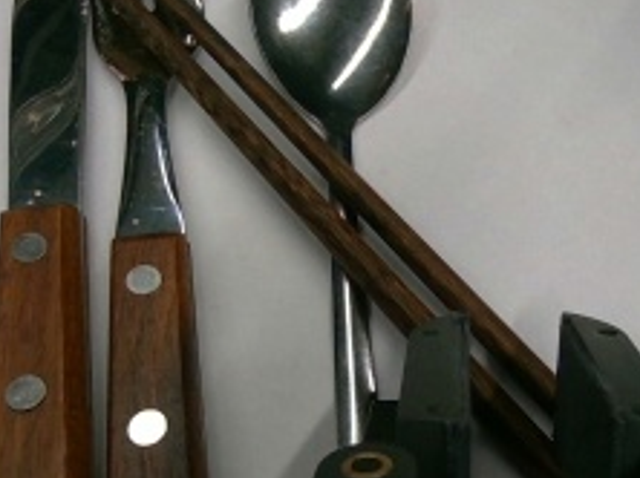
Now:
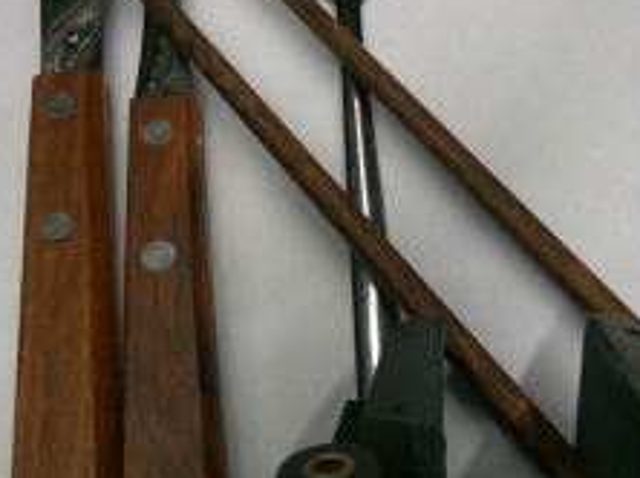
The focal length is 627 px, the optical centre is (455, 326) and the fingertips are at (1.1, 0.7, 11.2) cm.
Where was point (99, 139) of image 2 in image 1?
[75, 284]
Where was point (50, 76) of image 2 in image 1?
[20, 213]
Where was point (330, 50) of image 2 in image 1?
[321, 175]
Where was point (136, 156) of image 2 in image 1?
[120, 308]
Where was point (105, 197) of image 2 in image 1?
[82, 351]
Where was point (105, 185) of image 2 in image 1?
[82, 337]
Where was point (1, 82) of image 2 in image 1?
out of view
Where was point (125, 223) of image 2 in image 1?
[106, 384]
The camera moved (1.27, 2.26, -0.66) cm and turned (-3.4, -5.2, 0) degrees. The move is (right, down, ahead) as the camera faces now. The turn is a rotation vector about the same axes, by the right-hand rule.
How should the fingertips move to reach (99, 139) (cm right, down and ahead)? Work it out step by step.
Same point in image 1: (75, 284)
Lens distortion: small
Corrected for the turn = (75, 284) rotated by (3.4, 5.2, 0) degrees = (147, 249)
Disparity in y = 249 - 139 = 110 px
Pixels from centre = 249 - 326 = -77 px
Depth = (focal length * move down - pixels from centre * move ahead) / disparity = (627 * 2.26 - (-77) * (-0.66)) / 110 = (1417.02 - 50.82) / 110 = 1366.2 / 110 = 12.4 cm
Right of the camera = (x - centre x) * depth / focal length = (99 - 455) * 12.4 / 627 = -7.0 cm
Down from the camera = (y - centre y) * depth / focal length = (139 - 326) * 12.4 / 627 = -3.7 cm
Offset = (right, down, depth) - fingertips = (-7.0, -3.7, 12.4) - (1.1, 0.7, 11.2) = (-8.1, -4.4, 1.2) cm
Between the fingers? no
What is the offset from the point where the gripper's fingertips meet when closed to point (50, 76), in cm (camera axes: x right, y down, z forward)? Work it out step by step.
Same point in image 1: (20, 213)
Lens distortion: small
Corrected for the turn = (20, 213) rotated by (3.4, 5.2, 0) degrees = (95, 182)
Disparity in y = 182 - 76 = 106 px
Pixels from centre = 182 - 326 = -144 px
Depth = (focal length * move down - pixels from centre * move ahead) / disparity = (627 * 2.26 - (-144) * (-0.66)) / 106 = (1417.02 - 95.04) / 106 = 1321.98 / 106 = 12.5 cm
Right of the camera ~ -8.2 cm
Down from the camera ~ -5.1 cm
Offset = (right, down, depth) - fingertips = (-8.2, -5.1, 12.5) - (1.1, 0.7, 11.2) = (-9.3, -5.8, 1.3) cm
Between the fingers? no
